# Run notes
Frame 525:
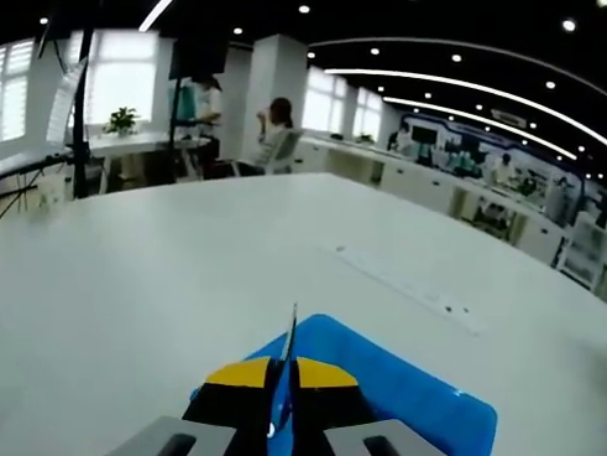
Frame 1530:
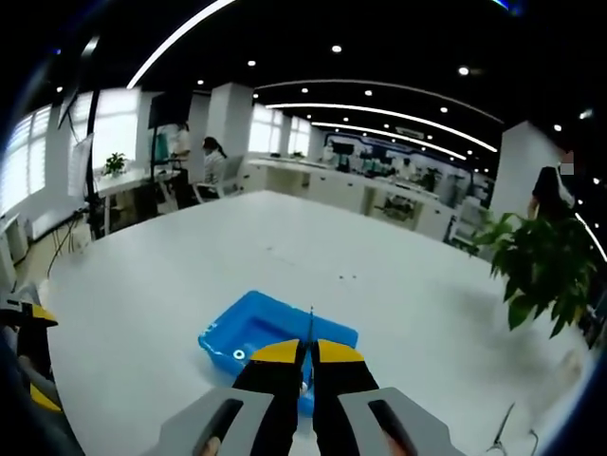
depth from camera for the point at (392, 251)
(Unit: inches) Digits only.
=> 24.1
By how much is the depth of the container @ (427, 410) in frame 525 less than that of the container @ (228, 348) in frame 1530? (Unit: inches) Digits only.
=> 3.7
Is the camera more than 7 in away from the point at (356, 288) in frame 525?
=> Yes.
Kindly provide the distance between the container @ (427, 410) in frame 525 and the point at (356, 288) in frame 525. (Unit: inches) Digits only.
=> 7.9
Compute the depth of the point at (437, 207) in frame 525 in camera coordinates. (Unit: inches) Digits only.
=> 89.5
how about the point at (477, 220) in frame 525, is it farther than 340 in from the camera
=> No.
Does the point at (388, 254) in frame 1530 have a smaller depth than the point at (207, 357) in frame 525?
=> No.
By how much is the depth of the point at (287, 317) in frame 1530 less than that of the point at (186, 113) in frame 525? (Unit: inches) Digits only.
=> 48.8
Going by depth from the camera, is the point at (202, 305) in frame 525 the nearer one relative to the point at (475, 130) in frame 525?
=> Yes.
